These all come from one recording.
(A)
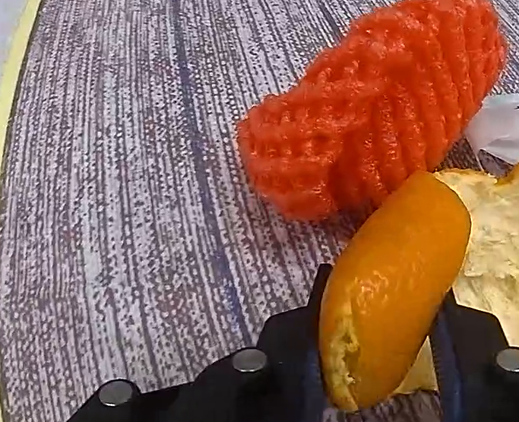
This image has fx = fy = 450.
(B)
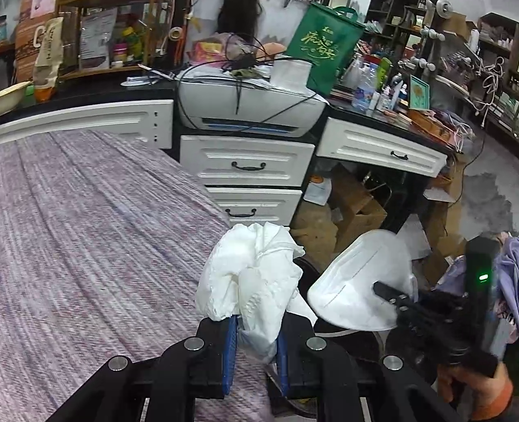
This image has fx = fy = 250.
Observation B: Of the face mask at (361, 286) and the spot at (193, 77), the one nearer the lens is the face mask at (361, 286).
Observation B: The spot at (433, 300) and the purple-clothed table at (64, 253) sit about 40 cm from each other.
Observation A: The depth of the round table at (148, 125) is 18 cm.
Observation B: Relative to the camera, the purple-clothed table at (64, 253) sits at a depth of 19 cm.
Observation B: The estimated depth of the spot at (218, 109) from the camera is 61 cm.
